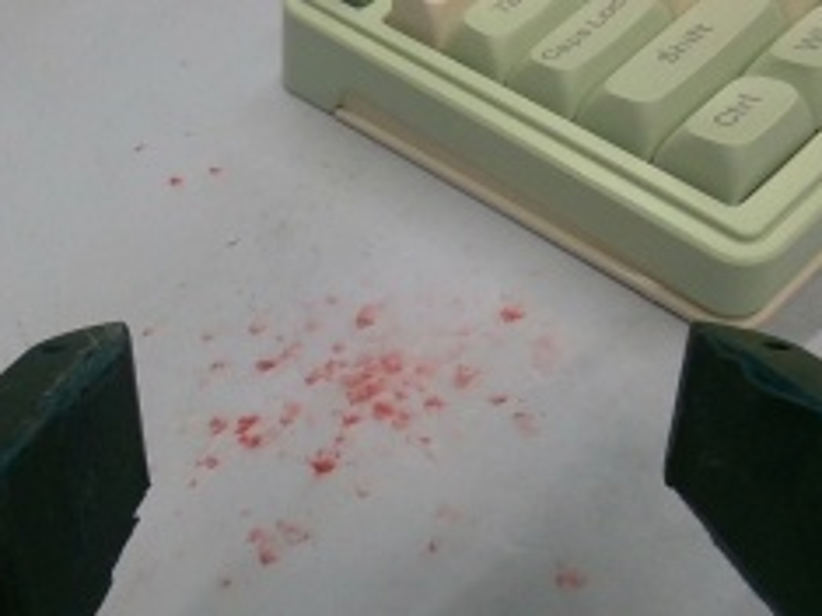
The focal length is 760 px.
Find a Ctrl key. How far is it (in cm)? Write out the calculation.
Position in the image: (746, 131)
Endpoints: (706, 106), (768, 173)
Size in pixels = √((768 − 706)² + (173 − 106)²) = 91 px
Actual size ≈ 1.6 cm
Depth = focal length × actual size / size in pixels = 760 × 1.6 / 91 = 13.4 cm
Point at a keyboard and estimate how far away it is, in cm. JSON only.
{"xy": [694, 131], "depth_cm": 13.3}
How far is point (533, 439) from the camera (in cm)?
14.4
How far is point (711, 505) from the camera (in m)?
0.097
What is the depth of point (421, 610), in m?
0.132
